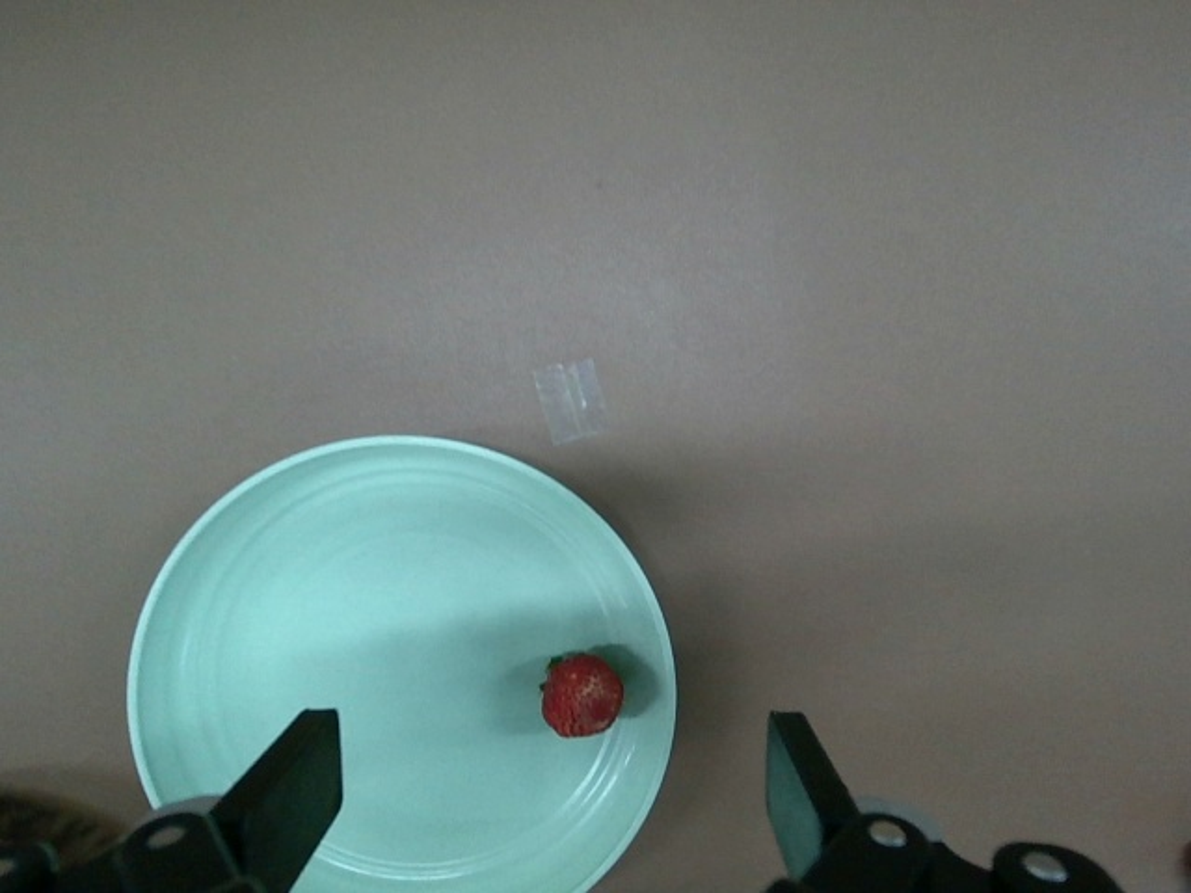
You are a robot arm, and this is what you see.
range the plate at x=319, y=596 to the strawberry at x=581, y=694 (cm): 10.9
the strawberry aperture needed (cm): 3.0
